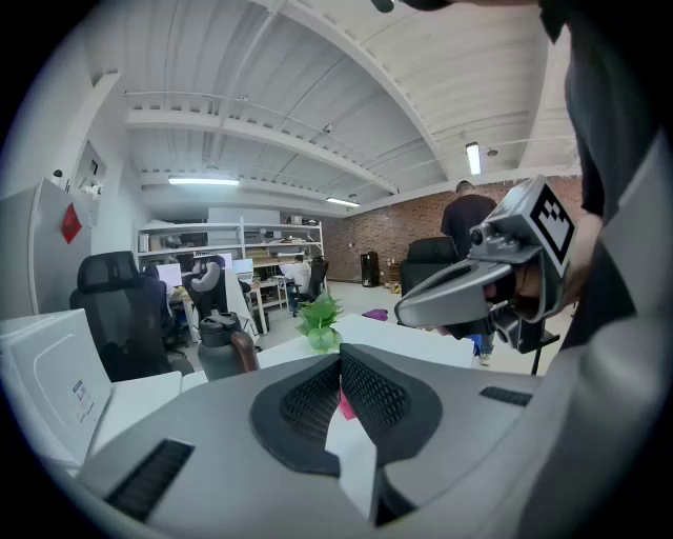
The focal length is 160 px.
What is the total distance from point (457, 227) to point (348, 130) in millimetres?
2075

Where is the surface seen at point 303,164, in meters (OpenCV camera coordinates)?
(-0.688, -1.994, 2.751)

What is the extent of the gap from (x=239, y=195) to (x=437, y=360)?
4169 millimetres

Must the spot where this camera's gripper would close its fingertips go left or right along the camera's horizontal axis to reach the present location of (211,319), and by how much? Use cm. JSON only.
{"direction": "left", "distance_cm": 28.5}

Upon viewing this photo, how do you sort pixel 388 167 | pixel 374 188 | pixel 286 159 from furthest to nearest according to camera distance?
pixel 374 188, pixel 388 167, pixel 286 159

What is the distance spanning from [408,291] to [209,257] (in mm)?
1742

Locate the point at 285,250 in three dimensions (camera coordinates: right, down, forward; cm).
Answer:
(-126.0, -39.6, 364.1)

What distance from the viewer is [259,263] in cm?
288.9

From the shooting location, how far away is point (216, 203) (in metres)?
2.86

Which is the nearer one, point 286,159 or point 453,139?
point 453,139

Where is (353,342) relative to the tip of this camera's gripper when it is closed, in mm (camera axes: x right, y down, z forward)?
(51, 238, 462)

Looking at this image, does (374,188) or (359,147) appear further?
(374,188)

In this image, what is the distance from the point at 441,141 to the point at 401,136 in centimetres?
65.0

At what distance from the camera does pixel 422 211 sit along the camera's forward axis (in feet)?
13.44

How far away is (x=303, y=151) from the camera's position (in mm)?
2049

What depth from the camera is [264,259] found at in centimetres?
304.3

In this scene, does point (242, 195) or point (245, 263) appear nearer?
point (245, 263)

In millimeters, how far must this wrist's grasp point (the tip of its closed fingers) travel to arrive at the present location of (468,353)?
544

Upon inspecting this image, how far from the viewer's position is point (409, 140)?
6.891ft

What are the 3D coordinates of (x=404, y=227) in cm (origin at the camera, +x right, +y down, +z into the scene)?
(197.8, -116.8, 450.0)

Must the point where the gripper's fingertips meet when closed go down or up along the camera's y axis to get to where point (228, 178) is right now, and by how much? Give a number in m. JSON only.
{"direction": "up", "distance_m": 1.481}

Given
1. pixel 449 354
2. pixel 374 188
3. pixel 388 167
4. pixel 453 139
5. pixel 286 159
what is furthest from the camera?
pixel 374 188

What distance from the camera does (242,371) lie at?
0.27 m

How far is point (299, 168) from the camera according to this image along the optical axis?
288.4 centimetres

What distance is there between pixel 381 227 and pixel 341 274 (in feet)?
7.12

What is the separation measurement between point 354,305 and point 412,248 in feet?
7.80

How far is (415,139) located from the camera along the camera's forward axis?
6.748 ft
